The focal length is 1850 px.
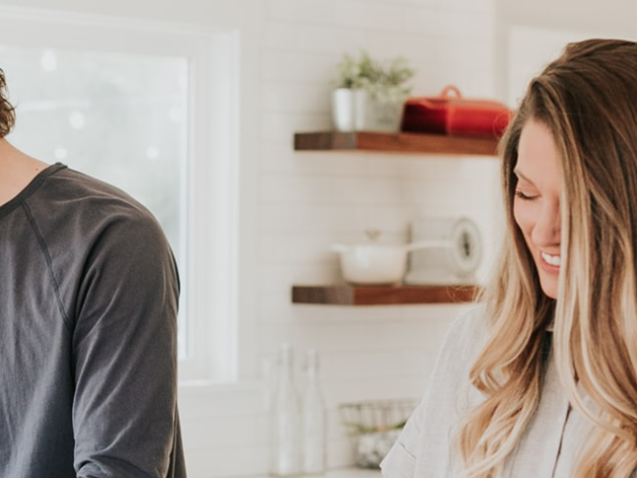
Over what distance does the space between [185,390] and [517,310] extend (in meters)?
3.07

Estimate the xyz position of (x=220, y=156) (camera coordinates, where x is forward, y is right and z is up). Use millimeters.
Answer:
(5185, -273, 229)

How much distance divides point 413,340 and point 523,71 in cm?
102

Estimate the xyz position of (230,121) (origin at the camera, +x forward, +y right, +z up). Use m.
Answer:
(5.16, -0.24, 0.32)

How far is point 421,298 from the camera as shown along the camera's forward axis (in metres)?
5.35

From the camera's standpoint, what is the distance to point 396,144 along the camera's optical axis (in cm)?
528

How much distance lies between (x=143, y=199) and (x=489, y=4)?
1.41 m

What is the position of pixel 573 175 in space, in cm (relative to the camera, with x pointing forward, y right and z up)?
(183, 24, 6)

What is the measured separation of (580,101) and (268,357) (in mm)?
3464

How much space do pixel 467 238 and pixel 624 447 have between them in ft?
12.4

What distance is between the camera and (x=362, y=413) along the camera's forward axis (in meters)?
5.45

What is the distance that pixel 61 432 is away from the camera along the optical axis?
221 centimetres

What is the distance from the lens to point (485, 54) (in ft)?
19.3

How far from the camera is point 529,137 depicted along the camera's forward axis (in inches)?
74.3

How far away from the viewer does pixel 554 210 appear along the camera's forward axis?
6.17 feet

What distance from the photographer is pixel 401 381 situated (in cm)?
567

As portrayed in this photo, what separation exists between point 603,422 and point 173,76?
3.46 meters

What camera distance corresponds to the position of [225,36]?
5169mm
